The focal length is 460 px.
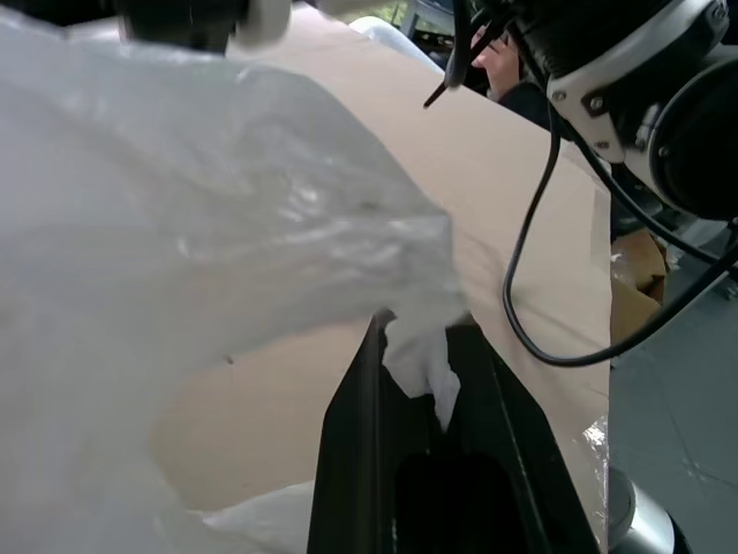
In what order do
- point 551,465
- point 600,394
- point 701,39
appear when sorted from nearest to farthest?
point 551,465
point 701,39
point 600,394

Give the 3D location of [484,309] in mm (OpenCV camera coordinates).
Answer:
(69, 19, 275)

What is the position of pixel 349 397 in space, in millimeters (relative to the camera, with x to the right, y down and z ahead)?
(-3, 18, 68)

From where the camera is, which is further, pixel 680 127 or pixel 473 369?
pixel 680 127

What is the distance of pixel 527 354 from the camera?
258mm

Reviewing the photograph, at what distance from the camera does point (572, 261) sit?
34.9 centimetres

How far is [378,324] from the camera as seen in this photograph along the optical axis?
0.244 feet

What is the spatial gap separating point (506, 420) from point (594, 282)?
31.5 centimetres

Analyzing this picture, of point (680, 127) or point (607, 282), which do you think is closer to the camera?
point (680, 127)

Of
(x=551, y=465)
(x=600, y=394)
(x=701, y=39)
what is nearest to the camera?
(x=551, y=465)

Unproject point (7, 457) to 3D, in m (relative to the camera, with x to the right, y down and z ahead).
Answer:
(-0.107, 0.053, 0.133)

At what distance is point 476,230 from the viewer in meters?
0.335

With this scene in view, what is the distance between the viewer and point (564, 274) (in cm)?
33.4

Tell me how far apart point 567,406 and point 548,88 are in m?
0.158

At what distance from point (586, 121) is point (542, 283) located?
141 mm

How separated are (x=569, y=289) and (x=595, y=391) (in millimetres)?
90

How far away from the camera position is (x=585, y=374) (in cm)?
26.1

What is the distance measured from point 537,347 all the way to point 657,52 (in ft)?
0.506

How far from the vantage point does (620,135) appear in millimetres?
192

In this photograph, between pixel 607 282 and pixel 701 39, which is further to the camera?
pixel 607 282

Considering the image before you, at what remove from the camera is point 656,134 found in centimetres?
17.6

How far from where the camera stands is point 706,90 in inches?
6.44

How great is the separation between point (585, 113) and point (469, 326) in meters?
0.165
